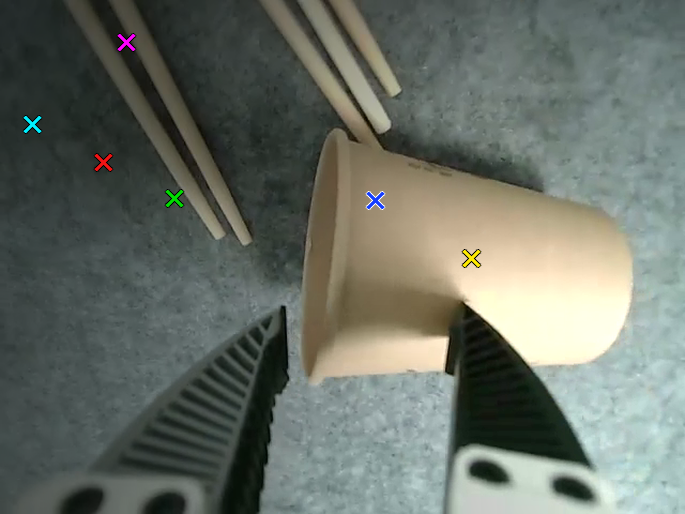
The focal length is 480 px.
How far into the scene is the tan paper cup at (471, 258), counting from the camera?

0.133 meters from the camera.

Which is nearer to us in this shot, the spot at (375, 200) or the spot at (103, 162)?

Looks like the spot at (375, 200).

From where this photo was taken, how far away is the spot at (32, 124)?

0.173 meters or so.

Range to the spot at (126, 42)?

The spot at (126, 42) sits about 0.165 meters away.

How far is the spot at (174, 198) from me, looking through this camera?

Roughly 0.182 meters.

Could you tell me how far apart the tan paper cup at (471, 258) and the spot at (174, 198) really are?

That's roughly 0.112 meters.

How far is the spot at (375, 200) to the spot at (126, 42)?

Roughly 0.109 meters in a straight line.

